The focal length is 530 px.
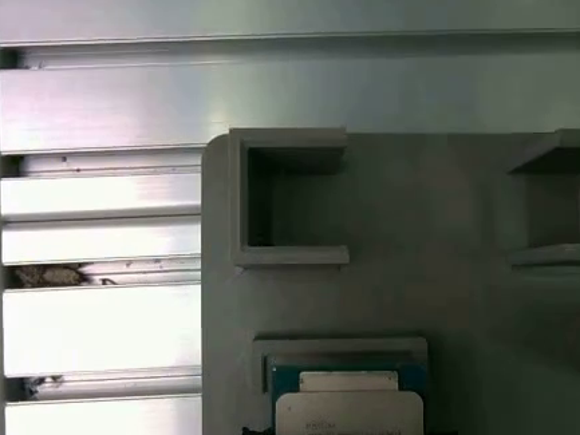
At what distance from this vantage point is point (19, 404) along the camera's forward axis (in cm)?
18.6

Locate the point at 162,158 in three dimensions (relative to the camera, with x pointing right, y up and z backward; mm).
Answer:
(-46, 21, -195)

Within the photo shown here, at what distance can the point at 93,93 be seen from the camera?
197 mm

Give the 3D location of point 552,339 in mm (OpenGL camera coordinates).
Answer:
(93, -43, -179)

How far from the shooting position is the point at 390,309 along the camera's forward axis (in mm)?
181

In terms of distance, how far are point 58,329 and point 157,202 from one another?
0.186 ft

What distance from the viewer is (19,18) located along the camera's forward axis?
0.20 m

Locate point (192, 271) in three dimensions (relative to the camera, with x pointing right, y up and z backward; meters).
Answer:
(-0.035, -0.019, -0.191)

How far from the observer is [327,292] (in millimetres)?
182

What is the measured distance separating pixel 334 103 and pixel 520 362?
11.3cm

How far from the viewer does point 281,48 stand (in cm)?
19.8

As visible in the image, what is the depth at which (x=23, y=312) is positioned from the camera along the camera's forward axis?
0.621 feet

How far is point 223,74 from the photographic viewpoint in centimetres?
19.6

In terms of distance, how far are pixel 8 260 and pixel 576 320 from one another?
0.20m

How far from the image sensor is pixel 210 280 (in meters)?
0.18

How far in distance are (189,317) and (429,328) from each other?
3.32 inches

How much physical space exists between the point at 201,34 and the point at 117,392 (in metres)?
0.13

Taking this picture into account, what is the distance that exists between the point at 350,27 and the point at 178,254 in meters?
0.10
